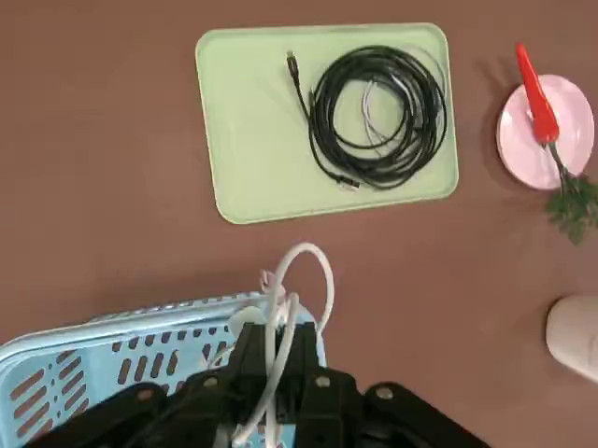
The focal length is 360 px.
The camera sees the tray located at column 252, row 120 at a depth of 51.0 cm.
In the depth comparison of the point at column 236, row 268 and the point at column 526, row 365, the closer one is the point at column 236, row 268.
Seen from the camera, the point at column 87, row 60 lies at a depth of 46.3 cm.
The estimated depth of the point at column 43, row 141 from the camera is 45.8 cm.
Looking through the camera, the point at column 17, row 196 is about 45.6 cm away.
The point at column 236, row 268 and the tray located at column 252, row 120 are 21.1 cm apart.
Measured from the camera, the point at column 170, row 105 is 48.7 cm away.
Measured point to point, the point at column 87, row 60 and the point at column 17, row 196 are 19.7 cm apart.
